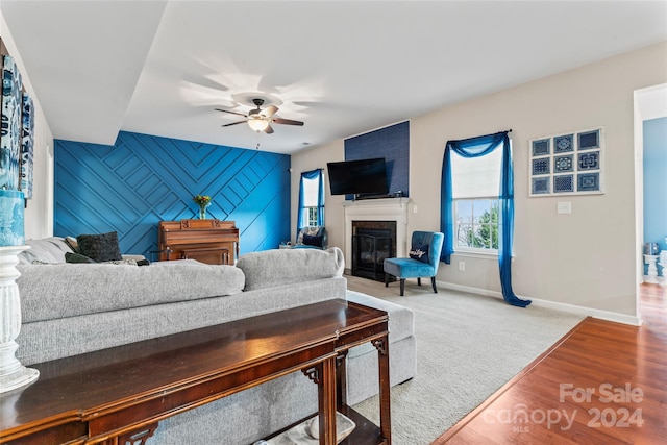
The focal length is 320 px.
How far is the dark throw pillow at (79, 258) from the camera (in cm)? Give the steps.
Endpoints: (65, 261), (94, 261)
True size ≈ 19.0 cm
Size in the image = 94 − 65 = 29 px
Depth = focal length × true size / size in the image = 320 × 19.0 / 29 = 209.7 cm
